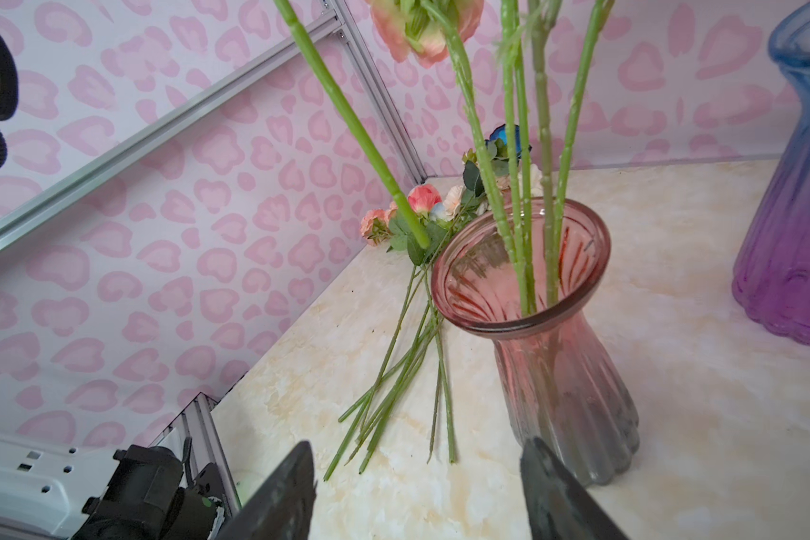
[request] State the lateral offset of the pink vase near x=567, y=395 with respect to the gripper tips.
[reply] 0.100 metres right or so.
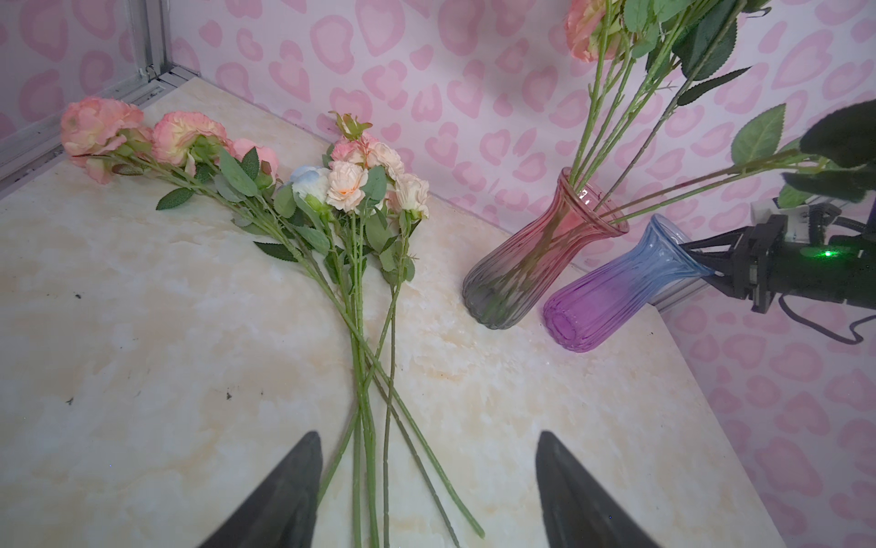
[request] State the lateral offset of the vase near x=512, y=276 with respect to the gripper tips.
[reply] 0.120 metres right or so.
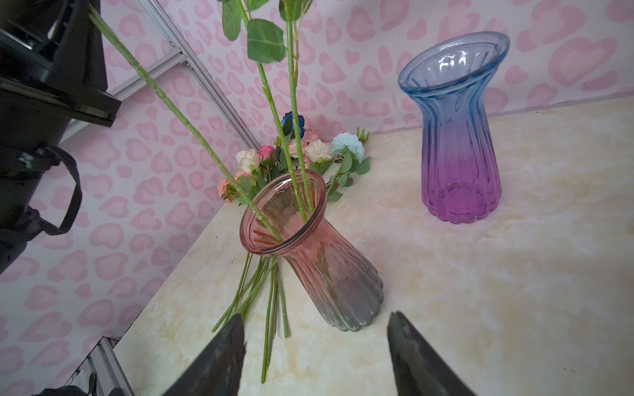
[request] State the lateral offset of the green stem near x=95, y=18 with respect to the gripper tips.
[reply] 0.166 metres left or so.
